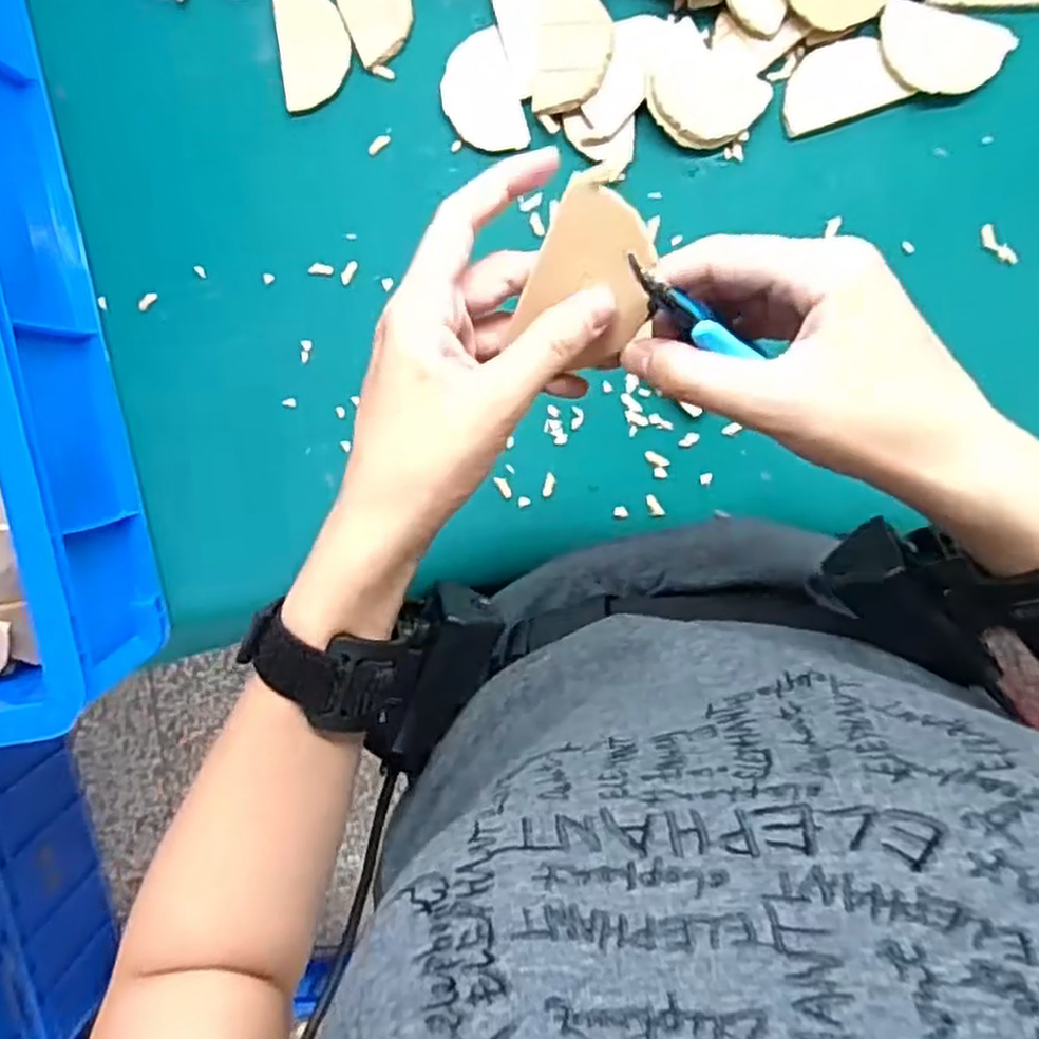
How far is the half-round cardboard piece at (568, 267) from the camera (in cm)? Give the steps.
Opposite edges: (634, 208), (569, 368)
Real span ≈ 6.0 cm
Span in the image = sqrt((634 - 569)^2 + (368 - 208)^2) = 173 px
Focal length ≈ 800 px
Distance = focal length * real span / span in the image = 800 * 6.0 / 173 = 27.7 cm
